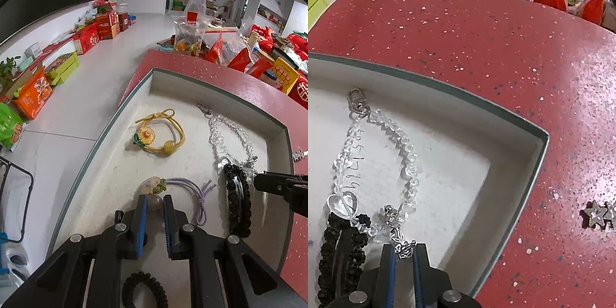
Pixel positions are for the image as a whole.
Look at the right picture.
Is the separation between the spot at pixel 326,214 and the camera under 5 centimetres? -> no
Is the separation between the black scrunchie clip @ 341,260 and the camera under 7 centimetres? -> no
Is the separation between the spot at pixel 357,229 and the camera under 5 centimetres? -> no
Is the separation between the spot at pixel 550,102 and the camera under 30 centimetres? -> yes
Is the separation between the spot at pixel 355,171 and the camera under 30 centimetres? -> yes
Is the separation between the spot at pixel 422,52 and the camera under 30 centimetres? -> yes
